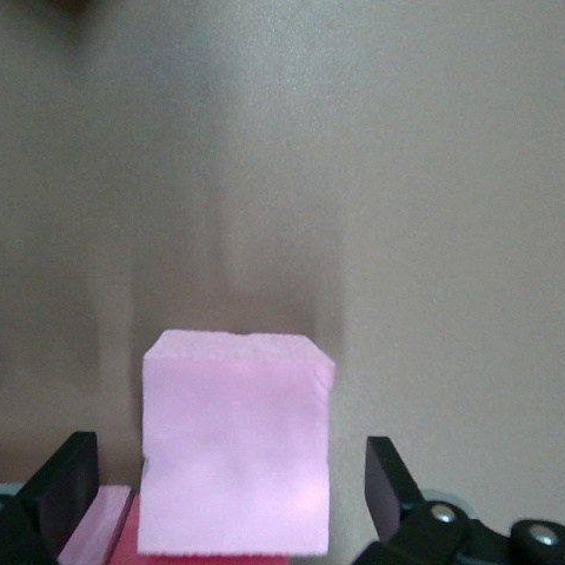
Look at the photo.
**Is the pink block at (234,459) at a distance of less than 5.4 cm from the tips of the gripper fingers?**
yes

